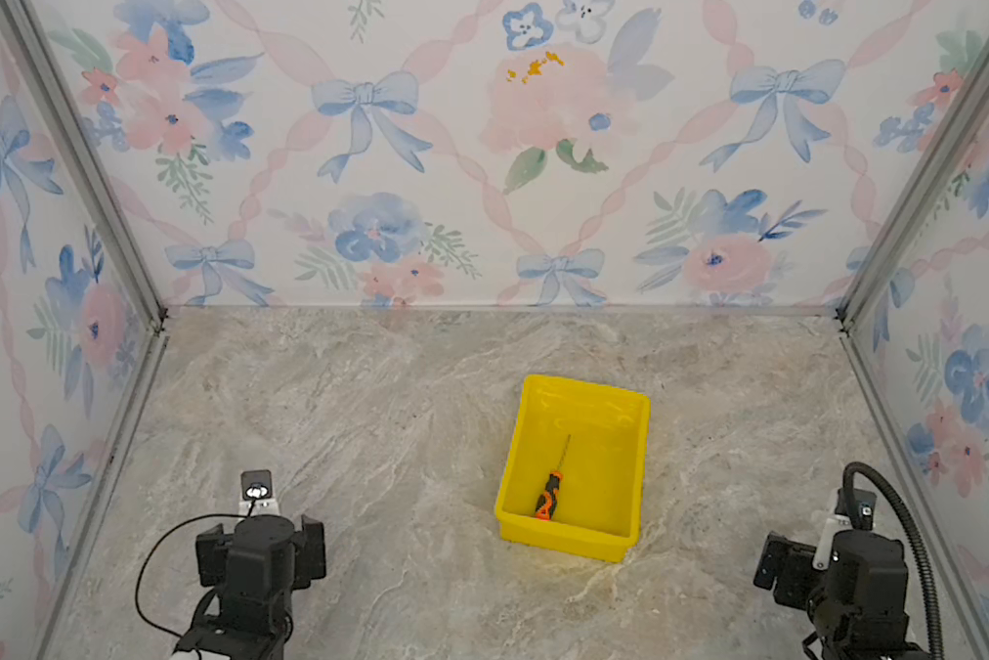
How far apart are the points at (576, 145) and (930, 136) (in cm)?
48.3
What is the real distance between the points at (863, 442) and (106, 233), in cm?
115.9
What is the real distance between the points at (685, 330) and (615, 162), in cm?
31.0
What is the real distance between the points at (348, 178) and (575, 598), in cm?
66.8
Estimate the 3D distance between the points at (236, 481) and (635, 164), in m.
0.727
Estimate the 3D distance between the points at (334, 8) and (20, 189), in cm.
45.0
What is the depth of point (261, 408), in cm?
110.5
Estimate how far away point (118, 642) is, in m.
0.880
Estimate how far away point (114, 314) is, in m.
1.161
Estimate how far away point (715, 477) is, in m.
1.030
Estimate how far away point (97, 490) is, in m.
1.065
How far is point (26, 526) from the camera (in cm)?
91.5
